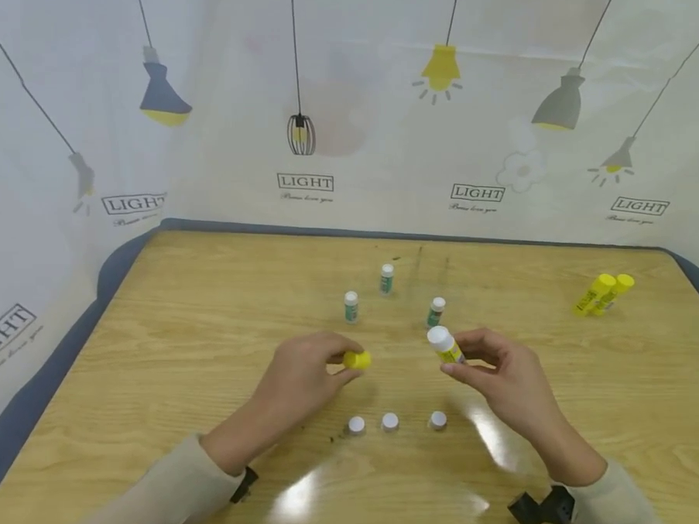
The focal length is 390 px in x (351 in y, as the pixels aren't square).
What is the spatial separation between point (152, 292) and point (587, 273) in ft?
2.463

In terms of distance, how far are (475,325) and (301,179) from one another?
1.271 ft

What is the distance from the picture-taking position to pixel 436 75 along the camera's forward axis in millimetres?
511

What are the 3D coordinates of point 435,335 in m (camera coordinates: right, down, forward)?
(0.091, 0.086, 0.404)

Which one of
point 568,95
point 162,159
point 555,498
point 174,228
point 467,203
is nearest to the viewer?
point 555,498

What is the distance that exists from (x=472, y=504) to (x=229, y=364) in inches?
14.52

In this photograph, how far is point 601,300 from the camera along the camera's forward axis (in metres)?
0.572

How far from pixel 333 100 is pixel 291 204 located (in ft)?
0.706

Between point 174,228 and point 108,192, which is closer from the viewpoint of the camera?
point 108,192

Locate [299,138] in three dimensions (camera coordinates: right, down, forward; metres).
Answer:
(-0.074, -0.207, 0.594)

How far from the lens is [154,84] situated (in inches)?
20.04

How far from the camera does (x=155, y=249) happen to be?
28.68 inches

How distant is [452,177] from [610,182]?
26.5cm

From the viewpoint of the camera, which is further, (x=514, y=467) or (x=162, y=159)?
(x=162, y=159)

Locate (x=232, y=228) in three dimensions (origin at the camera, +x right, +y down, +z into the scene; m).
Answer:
(-0.213, -0.069, 0.746)

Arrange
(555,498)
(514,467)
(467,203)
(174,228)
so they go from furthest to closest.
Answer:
1. (174,228)
2. (467,203)
3. (514,467)
4. (555,498)

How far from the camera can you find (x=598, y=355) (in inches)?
22.17

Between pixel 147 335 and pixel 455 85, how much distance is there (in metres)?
0.595

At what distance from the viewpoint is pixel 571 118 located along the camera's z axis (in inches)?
21.41

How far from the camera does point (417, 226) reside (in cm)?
71.9

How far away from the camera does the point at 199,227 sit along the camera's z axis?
2.461ft

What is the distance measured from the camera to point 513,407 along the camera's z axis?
361mm
